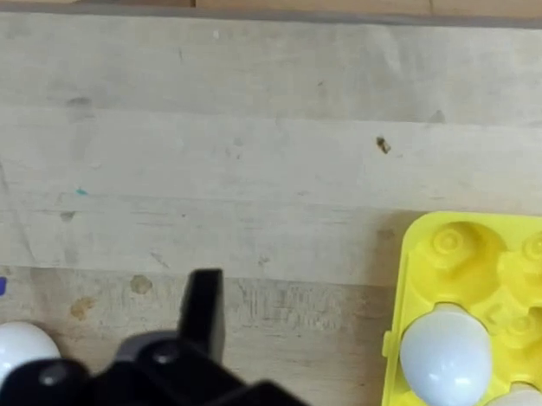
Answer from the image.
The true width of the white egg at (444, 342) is 4.6 cm.
